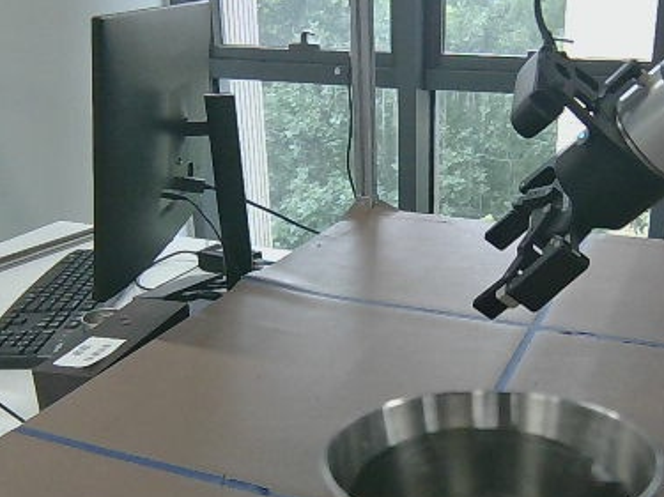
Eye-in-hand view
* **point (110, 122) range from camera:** 93.0 cm
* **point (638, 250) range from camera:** 121.1 cm
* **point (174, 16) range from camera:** 109.7 cm
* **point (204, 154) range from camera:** 125.4 cm
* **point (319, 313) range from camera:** 102.4 cm
